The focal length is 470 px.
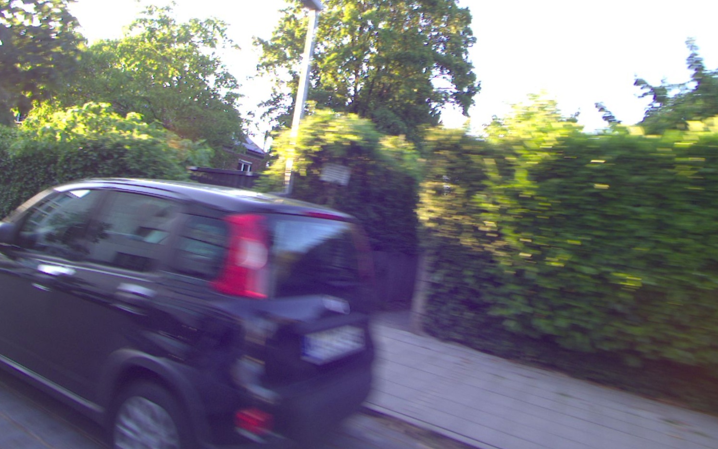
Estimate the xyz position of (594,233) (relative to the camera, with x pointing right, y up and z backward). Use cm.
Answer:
(251, -9, -520)

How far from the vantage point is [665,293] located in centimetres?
487

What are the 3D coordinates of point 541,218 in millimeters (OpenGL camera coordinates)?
(2030, 71, -5398)

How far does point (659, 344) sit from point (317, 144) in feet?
15.9

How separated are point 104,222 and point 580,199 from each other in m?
4.59

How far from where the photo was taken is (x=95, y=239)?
2684mm

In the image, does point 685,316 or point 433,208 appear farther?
point 433,208

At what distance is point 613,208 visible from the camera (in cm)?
506

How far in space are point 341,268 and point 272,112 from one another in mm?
21041

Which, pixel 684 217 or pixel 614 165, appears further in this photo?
pixel 614 165

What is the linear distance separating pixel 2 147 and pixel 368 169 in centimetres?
1059

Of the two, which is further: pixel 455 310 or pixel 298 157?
pixel 298 157

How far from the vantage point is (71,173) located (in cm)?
1028

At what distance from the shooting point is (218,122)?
53.1 feet

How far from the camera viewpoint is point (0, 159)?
12.1 metres

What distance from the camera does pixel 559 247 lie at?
5.28 metres

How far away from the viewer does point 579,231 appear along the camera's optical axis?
522 cm

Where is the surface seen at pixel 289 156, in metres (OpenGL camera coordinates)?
(-1.09, 1.02, -7.37)

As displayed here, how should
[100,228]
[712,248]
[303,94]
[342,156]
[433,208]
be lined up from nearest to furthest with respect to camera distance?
[100,228], [712,248], [433,208], [342,156], [303,94]

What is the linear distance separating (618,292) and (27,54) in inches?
282

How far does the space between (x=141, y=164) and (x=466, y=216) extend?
261 inches

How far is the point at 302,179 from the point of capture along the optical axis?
307 inches

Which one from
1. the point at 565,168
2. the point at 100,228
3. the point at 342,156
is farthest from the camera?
the point at 342,156
